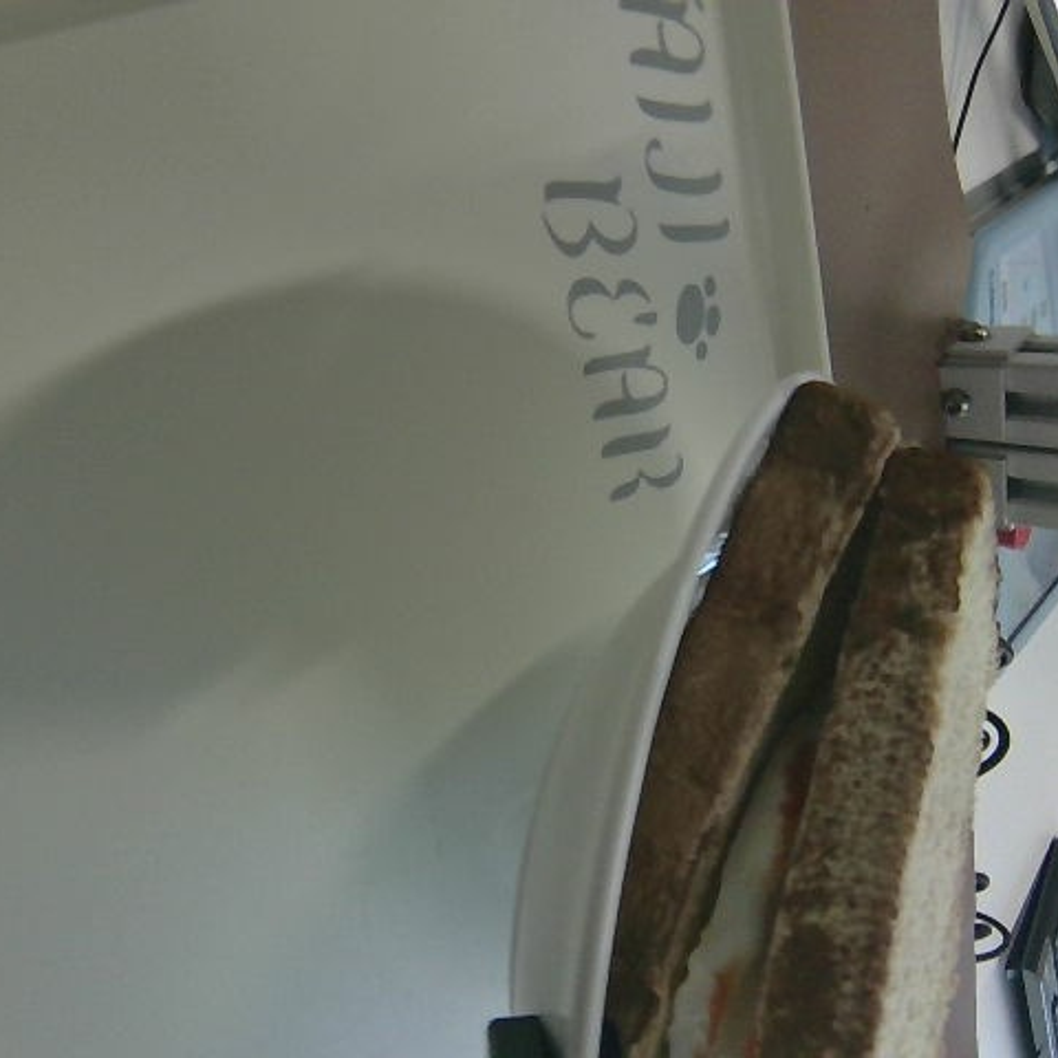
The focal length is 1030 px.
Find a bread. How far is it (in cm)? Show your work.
Position in the image: (741, 655)
Opposite edges: (607, 1013), (863, 401)
Apparent span = √((863 − 607)² + (1013 − 401)²) = 663 px
Real span ≈ 9.6 cm
Depth = focal length × real span ÷ apparent span = 1030 × 9.6 ÷ 663 = 14.9 cm
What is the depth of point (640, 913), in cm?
13.6
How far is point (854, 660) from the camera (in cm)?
14.4
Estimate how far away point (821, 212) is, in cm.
29.3
